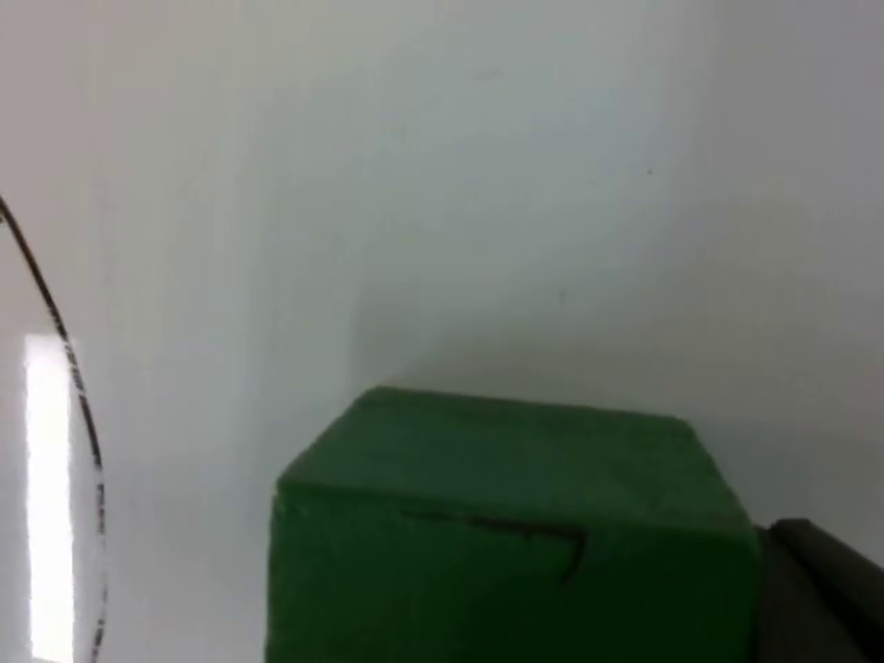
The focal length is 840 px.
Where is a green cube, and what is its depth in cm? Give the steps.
Position in the image: (452, 528)
Edges: (272, 525), (750, 525)
Size in the image = 750 − 272 = 478 px
True size ≈ 5.3 cm
Depth = focal length × true size ÷ size in the image = 840 × 5.3 ÷ 478 = 9.3 cm
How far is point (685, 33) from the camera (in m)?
0.12
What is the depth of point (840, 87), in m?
0.12
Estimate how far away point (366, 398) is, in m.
0.13
